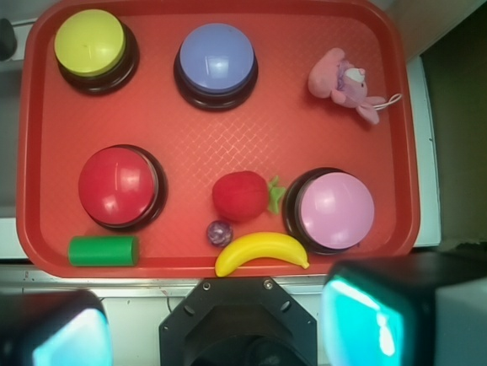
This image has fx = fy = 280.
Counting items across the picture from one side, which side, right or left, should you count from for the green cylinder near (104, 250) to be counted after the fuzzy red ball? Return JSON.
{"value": "right"}
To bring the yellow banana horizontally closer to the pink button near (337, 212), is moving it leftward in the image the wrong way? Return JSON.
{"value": "yes"}
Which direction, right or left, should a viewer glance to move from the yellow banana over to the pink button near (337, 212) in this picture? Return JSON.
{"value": "right"}
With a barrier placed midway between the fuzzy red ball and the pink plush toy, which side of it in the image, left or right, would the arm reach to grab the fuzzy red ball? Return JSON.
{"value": "left"}
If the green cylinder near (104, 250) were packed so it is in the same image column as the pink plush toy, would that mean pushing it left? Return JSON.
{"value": "no"}
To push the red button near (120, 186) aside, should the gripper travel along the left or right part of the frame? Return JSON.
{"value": "left"}
